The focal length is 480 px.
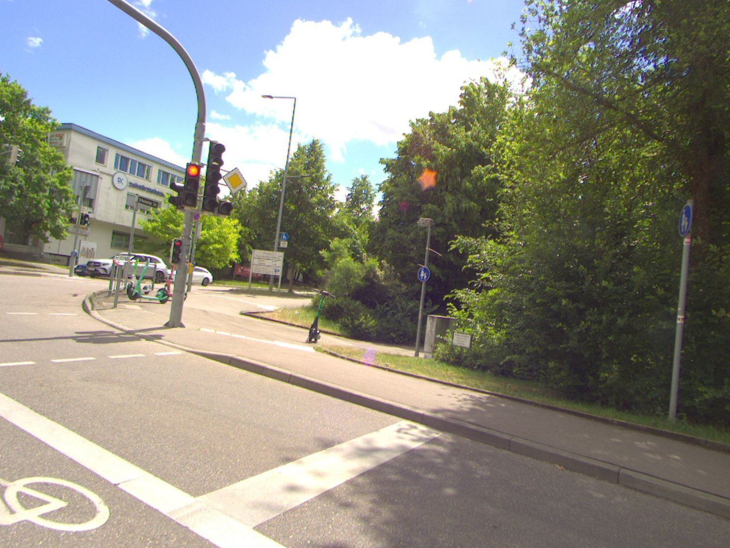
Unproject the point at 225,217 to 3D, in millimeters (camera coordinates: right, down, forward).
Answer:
(-2818, -1100, 9908)

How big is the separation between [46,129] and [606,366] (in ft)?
122

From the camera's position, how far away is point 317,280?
64.9 meters

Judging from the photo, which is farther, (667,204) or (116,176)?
(116,176)

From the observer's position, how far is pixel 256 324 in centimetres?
1430

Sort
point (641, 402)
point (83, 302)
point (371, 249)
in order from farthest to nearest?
point (371, 249), point (83, 302), point (641, 402)

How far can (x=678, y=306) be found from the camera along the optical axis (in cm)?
727

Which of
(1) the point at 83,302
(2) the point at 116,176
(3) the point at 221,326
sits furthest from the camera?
(2) the point at 116,176

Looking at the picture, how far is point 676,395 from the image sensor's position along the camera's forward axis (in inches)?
243

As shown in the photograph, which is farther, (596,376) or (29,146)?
(29,146)

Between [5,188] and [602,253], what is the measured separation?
32216mm

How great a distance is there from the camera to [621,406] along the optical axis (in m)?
7.46

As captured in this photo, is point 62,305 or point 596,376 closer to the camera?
point 596,376

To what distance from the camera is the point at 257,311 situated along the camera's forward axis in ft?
56.4

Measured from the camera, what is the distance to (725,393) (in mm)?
6480

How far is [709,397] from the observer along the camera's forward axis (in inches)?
252

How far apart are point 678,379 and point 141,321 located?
982 cm

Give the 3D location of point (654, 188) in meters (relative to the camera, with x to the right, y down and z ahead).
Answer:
(4.91, -1.40, 8.07)

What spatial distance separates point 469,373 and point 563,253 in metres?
3.30

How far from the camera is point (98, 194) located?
39944mm

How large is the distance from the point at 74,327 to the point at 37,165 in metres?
29.0

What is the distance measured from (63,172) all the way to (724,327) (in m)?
39.2

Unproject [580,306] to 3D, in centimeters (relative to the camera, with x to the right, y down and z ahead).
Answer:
(338, 49, 748)
